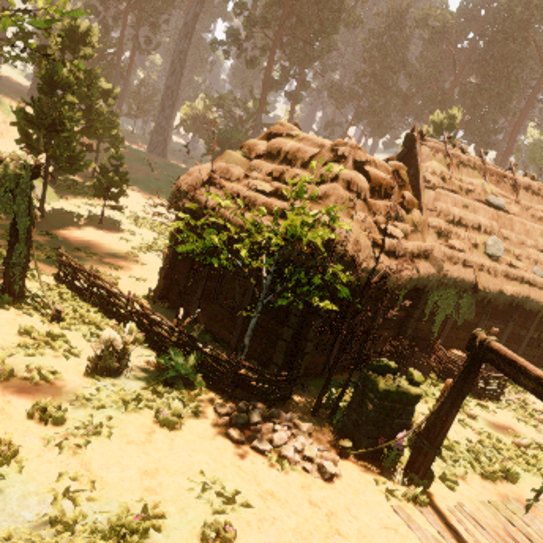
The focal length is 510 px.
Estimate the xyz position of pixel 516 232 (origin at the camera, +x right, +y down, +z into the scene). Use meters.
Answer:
(10.06, -1.42, 21.11)

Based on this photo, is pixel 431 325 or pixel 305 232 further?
pixel 431 325

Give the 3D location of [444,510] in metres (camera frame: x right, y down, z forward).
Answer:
(3.59, 4.99, 9.90)

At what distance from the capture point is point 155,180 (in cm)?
4130

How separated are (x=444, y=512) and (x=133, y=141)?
175 feet

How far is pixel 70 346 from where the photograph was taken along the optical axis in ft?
38.8

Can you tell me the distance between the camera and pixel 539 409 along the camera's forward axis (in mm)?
17993

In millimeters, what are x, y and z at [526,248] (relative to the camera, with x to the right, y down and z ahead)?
(10389, -774, 20912)

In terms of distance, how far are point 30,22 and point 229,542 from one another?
62.0ft

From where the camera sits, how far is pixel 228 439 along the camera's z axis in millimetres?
9890

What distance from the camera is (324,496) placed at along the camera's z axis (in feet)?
29.8

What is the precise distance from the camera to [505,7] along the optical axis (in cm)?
5277

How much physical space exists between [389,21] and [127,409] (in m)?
59.0

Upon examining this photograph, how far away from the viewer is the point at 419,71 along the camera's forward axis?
6368 centimetres

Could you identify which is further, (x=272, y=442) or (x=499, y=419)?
(x=499, y=419)

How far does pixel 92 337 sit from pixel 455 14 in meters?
56.0

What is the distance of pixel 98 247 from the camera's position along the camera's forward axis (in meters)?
21.8

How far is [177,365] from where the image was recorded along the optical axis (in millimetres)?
11660

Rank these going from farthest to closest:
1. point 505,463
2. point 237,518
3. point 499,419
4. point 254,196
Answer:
point 499,419 → point 254,196 → point 505,463 → point 237,518

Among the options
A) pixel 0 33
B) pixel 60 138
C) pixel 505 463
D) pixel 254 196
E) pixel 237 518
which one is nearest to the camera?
pixel 237 518

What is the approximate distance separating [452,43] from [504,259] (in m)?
46.7

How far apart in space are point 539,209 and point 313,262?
47.4 feet

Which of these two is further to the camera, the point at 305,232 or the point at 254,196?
the point at 254,196
